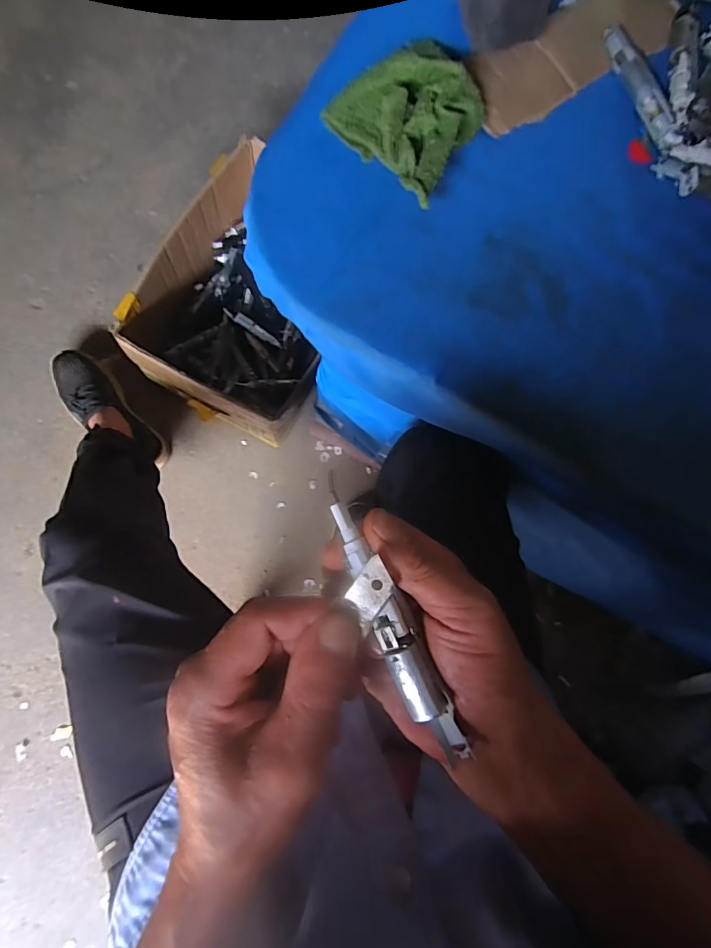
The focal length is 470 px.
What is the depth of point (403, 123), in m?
0.324
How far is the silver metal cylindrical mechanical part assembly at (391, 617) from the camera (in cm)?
22.1
